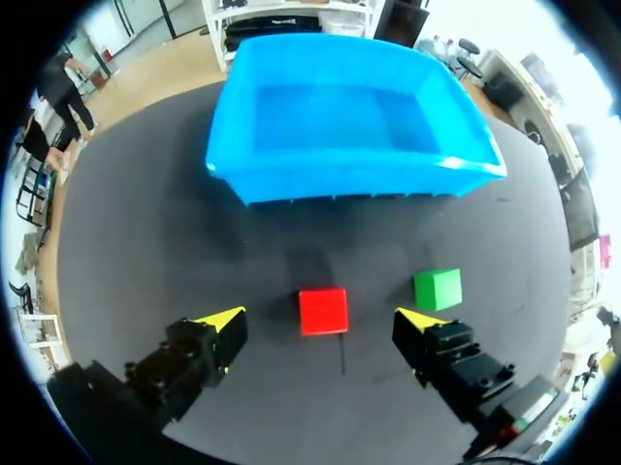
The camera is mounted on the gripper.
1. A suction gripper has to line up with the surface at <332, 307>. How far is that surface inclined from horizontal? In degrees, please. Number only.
2
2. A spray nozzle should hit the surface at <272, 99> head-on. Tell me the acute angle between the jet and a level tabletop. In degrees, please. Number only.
86
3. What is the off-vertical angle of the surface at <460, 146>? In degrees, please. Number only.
2
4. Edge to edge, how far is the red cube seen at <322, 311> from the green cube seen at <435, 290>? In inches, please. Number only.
2.6
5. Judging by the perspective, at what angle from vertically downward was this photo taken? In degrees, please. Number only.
13
